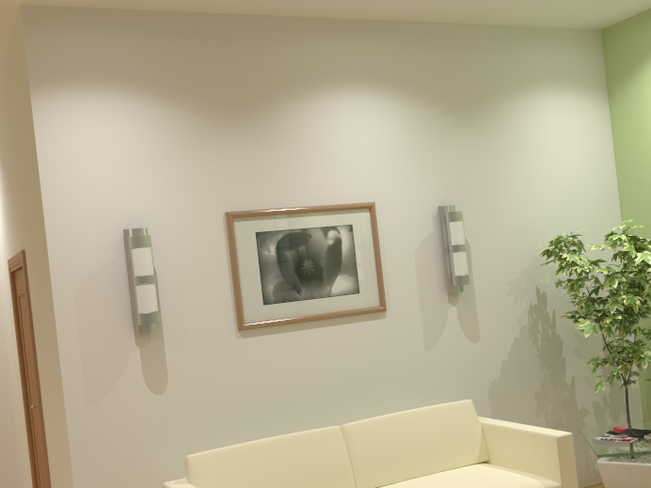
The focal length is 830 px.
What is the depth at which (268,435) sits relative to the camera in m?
4.89

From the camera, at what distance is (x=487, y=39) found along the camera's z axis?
582cm

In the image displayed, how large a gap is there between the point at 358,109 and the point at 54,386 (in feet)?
8.18

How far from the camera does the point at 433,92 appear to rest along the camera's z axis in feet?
18.3

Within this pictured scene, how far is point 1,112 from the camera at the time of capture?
19.2 feet

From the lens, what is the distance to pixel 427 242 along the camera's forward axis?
216 inches

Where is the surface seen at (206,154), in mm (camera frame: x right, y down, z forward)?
(-689, -516, 4865)

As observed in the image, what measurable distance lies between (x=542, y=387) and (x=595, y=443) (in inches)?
40.8

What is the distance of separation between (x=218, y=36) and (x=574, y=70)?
271 cm

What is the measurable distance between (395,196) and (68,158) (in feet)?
6.69

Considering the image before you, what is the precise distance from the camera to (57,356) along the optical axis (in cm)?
447

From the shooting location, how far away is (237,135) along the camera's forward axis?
4959mm

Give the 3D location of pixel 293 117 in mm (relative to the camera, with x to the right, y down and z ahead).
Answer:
(-198, -773, 5126)

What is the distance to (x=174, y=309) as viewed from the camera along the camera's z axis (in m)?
4.71

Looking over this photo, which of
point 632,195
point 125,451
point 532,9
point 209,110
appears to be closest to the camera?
point 125,451

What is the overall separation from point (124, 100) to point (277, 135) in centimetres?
93

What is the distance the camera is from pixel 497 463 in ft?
16.4

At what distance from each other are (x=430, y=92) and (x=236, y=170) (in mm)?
1490

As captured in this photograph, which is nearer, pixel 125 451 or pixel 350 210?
pixel 125 451

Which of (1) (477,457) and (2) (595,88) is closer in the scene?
(1) (477,457)

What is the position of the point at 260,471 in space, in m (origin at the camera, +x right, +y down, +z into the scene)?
(-0.35, 1.22, 4.44)

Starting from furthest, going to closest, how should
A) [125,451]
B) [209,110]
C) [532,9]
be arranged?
[532,9], [209,110], [125,451]

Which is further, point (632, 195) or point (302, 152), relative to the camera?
point (632, 195)
